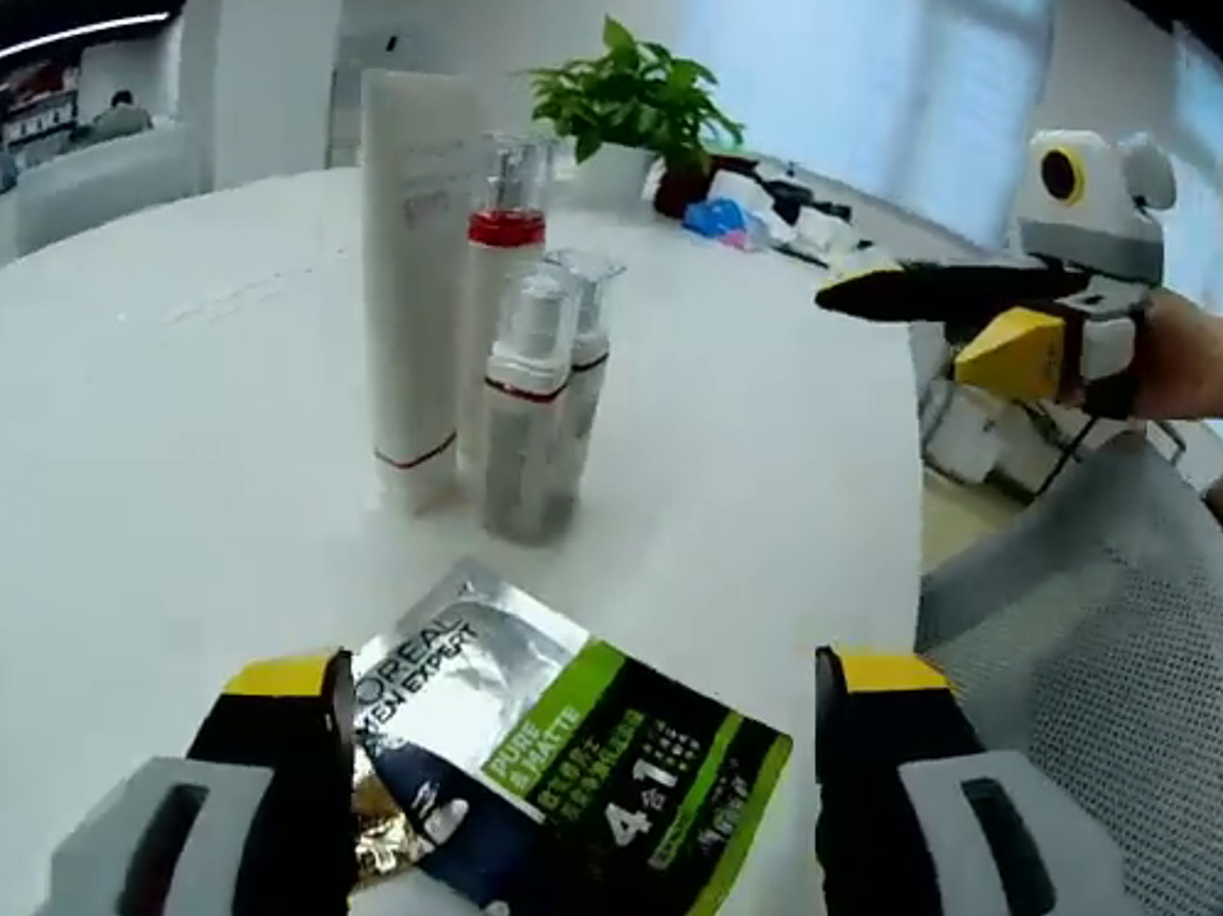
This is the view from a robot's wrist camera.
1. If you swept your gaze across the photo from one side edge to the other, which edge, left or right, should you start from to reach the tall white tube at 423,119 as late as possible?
Right
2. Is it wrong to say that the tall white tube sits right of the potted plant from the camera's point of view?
Yes
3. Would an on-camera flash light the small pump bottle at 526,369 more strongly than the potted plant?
Yes
